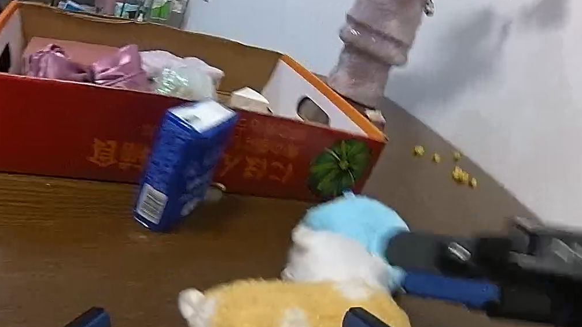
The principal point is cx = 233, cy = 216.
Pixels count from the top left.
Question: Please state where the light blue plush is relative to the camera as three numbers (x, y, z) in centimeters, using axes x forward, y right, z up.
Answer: (29.3, 8.6, -0.7)

